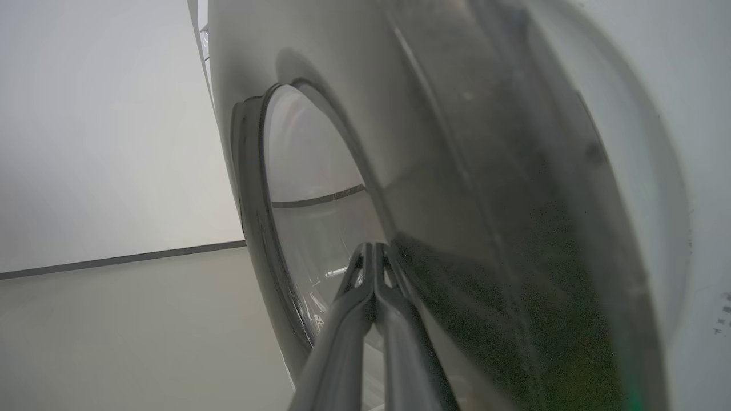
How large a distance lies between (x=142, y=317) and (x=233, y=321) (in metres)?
0.361

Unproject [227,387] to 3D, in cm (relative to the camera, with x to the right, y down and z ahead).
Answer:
(-31.2, 42.6, 62.9)

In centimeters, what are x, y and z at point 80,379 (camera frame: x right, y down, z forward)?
(-74.0, 46.6, 68.4)

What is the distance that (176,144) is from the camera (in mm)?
1225

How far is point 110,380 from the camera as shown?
2.221ft

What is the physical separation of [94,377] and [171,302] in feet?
1.055

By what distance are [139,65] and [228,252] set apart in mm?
889

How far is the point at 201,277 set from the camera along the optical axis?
1.165 m

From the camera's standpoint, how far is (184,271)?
1246 millimetres

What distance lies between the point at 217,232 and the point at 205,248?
11.2 cm

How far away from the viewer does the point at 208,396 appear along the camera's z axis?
0.610 metres

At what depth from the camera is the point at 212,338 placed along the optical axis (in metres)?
0.797

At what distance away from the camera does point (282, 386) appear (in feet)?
2.003

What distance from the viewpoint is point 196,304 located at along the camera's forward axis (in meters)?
0.972

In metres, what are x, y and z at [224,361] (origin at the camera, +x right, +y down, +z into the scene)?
(-0.356, 0.408, 0.704)

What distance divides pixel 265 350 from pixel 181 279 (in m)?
0.672

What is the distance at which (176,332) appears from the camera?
837 millimetres
